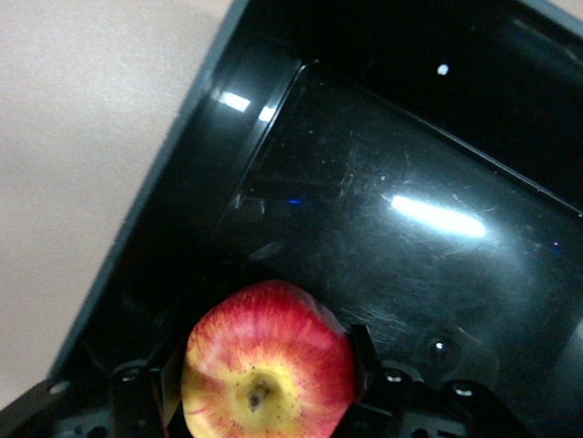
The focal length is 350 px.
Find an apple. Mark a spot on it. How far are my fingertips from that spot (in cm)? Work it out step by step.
Where the fingertips would meet: pixel (272, 356), depth ~ 16.4 cm
Apple: pixel (268, 371), depth ~ 12.6 cm
Forward = object depth - fingertip depth = 12.6 - 16.4 = -3.8 cm
Right of the fingertips ~ 0.1 cm
Down from the fingertips ~ -0.9 cm
Total distance = sqrt(forward**2 + right**2 + down**2) = sqrt((-3.8)**2 + 0.1**2 + (-0.9)**2) = 3.9 cm
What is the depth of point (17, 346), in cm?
20.8
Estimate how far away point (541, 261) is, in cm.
20.1
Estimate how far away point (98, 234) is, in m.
0.202
